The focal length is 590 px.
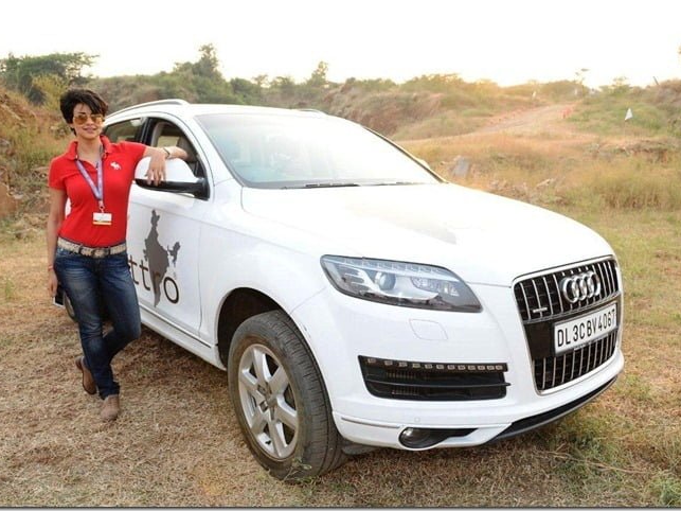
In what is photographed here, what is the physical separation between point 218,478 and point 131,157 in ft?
5.25

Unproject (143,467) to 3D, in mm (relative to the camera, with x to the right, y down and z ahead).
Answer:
(-872, 936, 2629)

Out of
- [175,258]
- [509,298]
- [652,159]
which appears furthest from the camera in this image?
[652,159]

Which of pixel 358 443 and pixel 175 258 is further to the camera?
pixel 175 258

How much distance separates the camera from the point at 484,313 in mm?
2062

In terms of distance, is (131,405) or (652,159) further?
(652,159)

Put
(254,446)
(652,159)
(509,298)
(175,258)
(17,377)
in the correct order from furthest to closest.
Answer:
1. (652,159)
2. (17,377)
3. (175,258)
4. (254,446)
5. (509,298)

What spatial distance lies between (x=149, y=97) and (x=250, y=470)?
138 feet

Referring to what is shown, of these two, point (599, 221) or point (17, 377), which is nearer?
point (17, 377)

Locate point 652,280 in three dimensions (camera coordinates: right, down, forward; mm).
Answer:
(2934, 234, 5444)

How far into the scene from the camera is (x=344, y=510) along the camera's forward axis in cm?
231

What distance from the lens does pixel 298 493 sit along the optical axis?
94.4 inches

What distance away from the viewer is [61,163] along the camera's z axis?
9.40 ft

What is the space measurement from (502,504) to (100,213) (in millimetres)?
2240

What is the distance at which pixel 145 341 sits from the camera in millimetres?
4158

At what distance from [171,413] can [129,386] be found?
0.52 meters

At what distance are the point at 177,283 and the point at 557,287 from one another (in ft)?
6.21

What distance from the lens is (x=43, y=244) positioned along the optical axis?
25.8ft

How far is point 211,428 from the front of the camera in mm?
2955

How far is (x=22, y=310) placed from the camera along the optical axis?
197 inches

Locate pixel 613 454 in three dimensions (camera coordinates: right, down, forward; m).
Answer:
(1.23, 0.89, 2.61)

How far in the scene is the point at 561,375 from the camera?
2.27 meters

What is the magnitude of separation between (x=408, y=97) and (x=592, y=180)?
36059 mm
